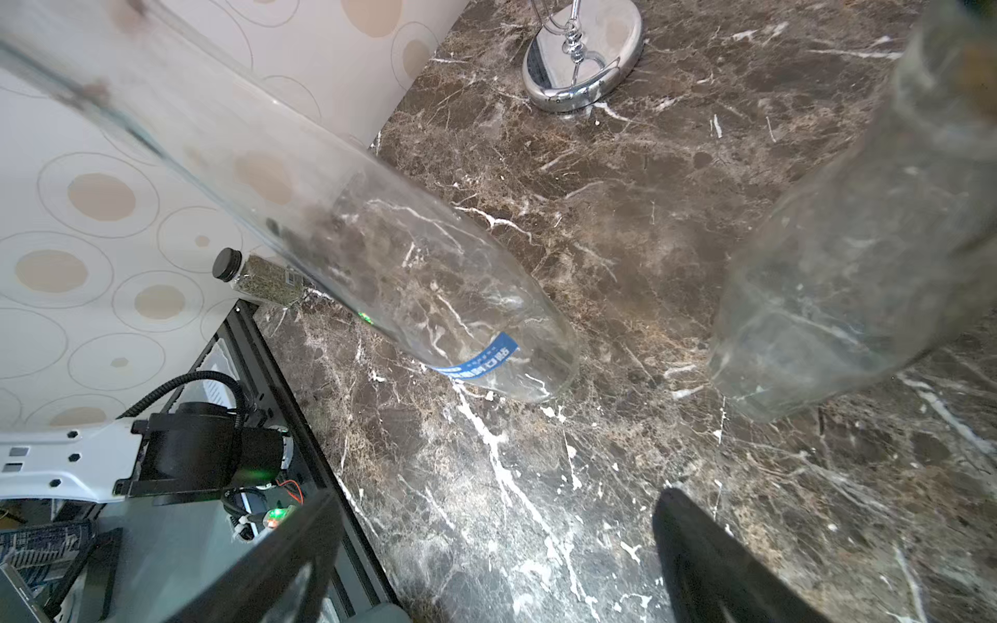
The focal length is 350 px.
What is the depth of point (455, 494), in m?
0.33
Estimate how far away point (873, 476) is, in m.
0.21
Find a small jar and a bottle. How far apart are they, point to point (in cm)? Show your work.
Small jar: at (261, 280), depth ≈ 49.2 cm
Bottle: at (860, 278), depth ≈ 8.9 cm
Difference in the image plane ≈ 42.6 cm
Depth difference = 49.2 − 8.9 = 40.3 cm
Total distance = √(difference in the image plane² + depth difference²) = √(42.6² + 40.3²) = 58.6 cm
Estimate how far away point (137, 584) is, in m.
0.50
